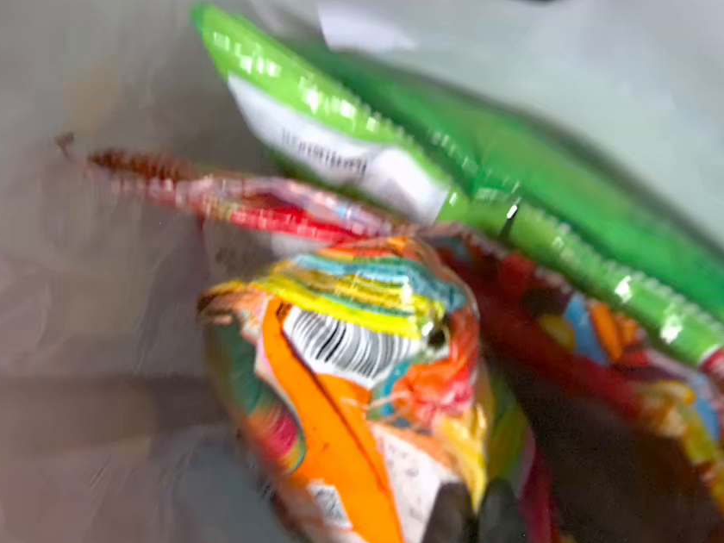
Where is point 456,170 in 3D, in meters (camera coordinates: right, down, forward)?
(0.023, -0.023, 0.135)

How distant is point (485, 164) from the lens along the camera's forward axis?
131 millimetres

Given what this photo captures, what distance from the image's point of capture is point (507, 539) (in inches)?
3.25

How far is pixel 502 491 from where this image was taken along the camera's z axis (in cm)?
9.3

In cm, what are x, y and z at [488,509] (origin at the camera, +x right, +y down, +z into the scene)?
(1.9, 3.2, 8.9)

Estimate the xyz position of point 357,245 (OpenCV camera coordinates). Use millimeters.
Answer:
(0, -6, 134)

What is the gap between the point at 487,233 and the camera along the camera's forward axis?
0.433 ft

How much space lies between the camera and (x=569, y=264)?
12.4cm

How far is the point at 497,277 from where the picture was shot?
13.3cm

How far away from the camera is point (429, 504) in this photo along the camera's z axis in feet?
0.407

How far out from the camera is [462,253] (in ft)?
0.443

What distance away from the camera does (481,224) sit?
5.19 inches
